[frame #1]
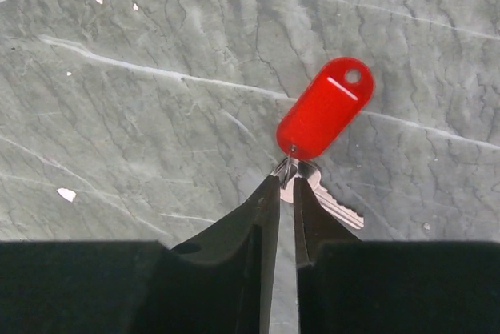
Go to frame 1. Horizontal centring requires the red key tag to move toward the left.
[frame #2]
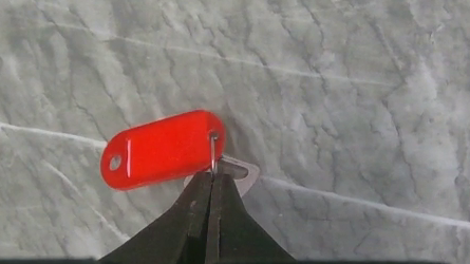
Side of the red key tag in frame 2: left.
